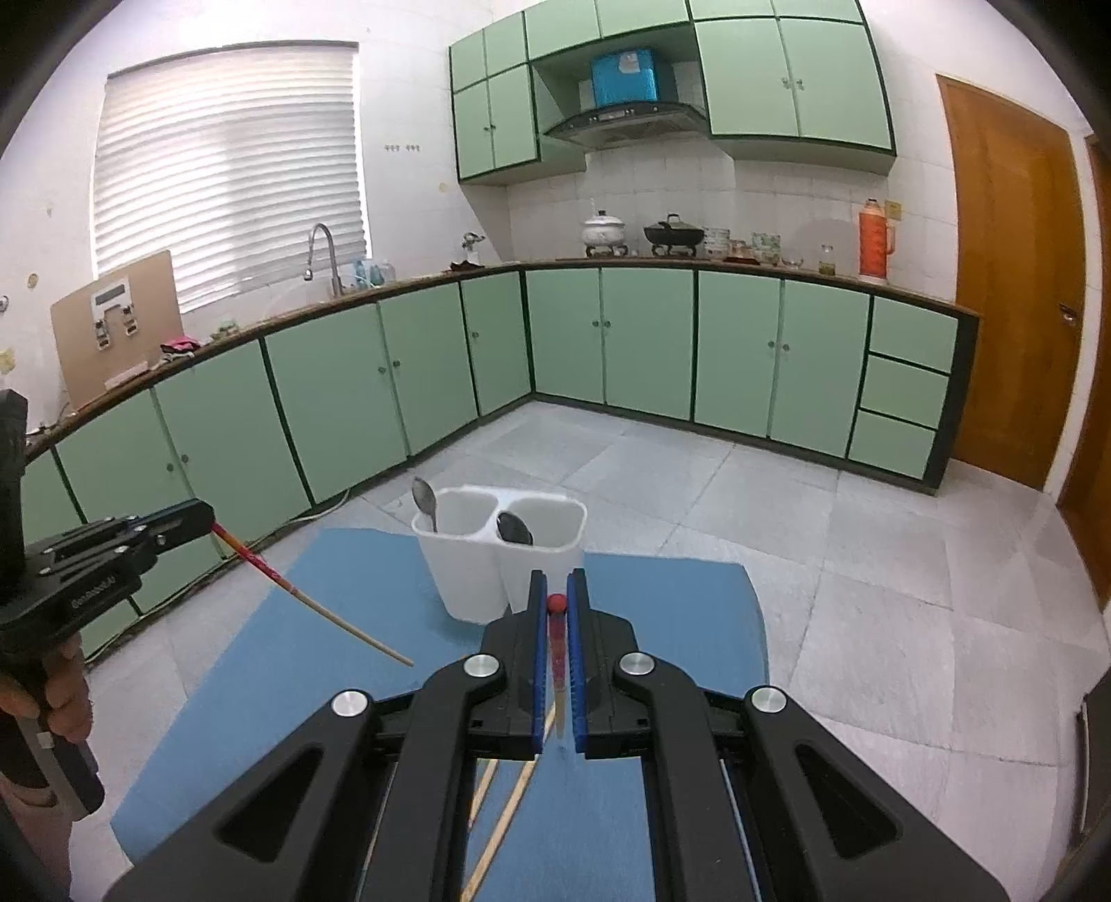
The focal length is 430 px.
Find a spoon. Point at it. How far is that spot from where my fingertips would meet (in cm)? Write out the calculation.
Where the fingertips would meet: at (559, 589), depth: about 12.9 cm
Spoon: at (422, 492), depth: about 39.2 cm
Ahead = object depth - fingertip depth = 39.2 - 12.9 = 26.3 cm
Right of the fingertips: about -12.8 cm
Down from the fingertips: about -1.7 cm
Total distance = sqrt(ahead^2 + right^2 + down^2) = sqrt(26.3^2 + (-12.8)^2 + (-1.7)^2) = 29.3 cm
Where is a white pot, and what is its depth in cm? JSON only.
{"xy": [603, 230], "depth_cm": 190.9}
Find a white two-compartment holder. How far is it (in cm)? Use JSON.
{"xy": [480, 574], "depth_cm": 37.7}
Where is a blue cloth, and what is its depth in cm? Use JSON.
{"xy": [692, 612], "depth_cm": 40.8}
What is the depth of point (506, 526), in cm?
36.9
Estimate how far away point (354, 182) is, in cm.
164.3
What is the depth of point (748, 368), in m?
1.61
